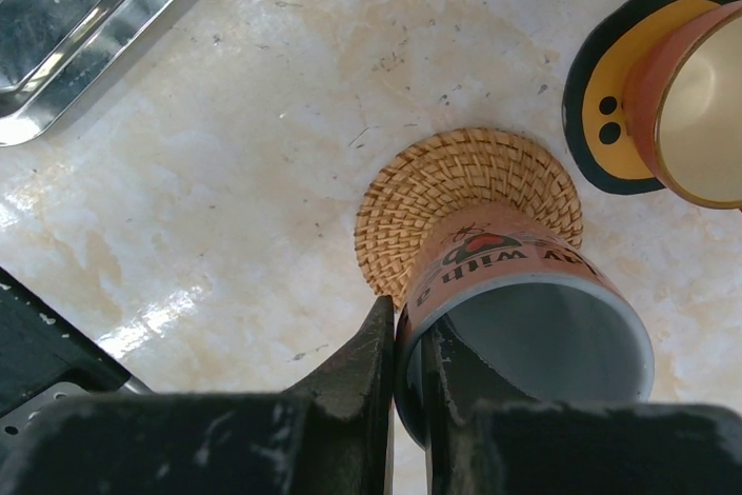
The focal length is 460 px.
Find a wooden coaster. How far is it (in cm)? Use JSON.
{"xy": [472, 165], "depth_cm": 20.0}
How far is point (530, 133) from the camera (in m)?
0.199
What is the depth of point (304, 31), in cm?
17.7
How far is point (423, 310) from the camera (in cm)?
11.9
